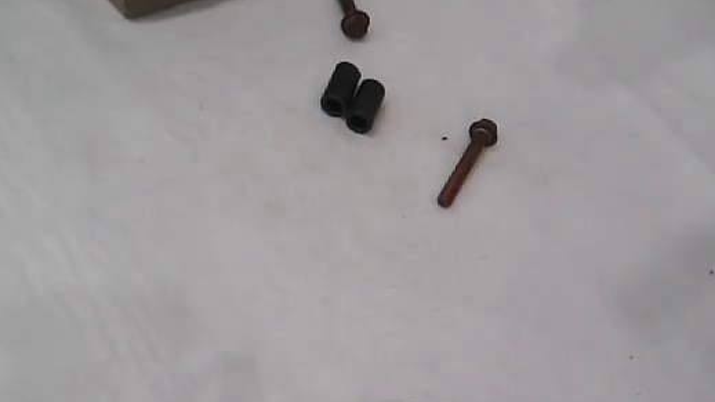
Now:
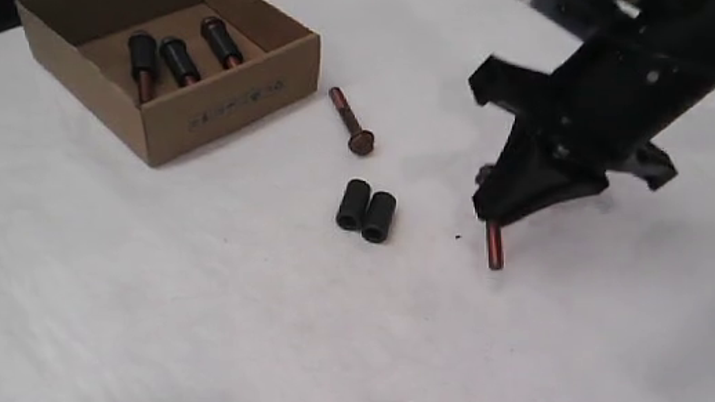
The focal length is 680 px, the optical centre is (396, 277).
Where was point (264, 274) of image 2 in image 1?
[240, 149]
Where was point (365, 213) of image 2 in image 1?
[351, 99]
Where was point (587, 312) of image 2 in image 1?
[563, 231]
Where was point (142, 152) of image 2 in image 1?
[119, 1]
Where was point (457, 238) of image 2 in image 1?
[443, 139]
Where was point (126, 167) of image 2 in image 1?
[99, 14]
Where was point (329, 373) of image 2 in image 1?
[299, 259]
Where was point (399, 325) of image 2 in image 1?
[375, 220]
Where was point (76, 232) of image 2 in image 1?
[40, 77]
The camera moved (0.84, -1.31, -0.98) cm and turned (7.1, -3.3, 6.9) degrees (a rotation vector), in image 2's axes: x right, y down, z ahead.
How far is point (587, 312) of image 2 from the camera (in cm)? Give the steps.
Same point in image 1: (563, 231)
Lens distortion: small
Without the rotation = (563, 231) rotated by (-7.1, 3.3, -6.9) degrees = (603, 293)
Disparity in y = 293 - 312 = -19 px
Pixels from centre = 293 - 277 = 16 px
Depth = (focal length * move down - pixels from centre * move ahead) / disparity = (680 * (-1.31) - 16 * (-0.98)) / (-19) = (-890.8 - (-15.68)) / (-19) = -875.12 / (-19) = 46.1 cm
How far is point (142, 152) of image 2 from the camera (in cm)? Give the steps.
Same point in image 1: (119, 1)
Lens distortion: small
Without the rotation = (119, 1) rotated by (-7.1, 3.3, -6.9) degrees = (149, 130)
Disparity in y = 130 - 152 = -22 px
Pixels from centre = 130 - 277 = -147 px
Depth = (focal length * move down - pixels from centre * move ahead) / disparity = (680 * (-1.31) - (-147) * (-0.98)) / (-22) = (-890.8 - 144.06) / (-22) = -1034.86 / (-22) = 47.0 cm
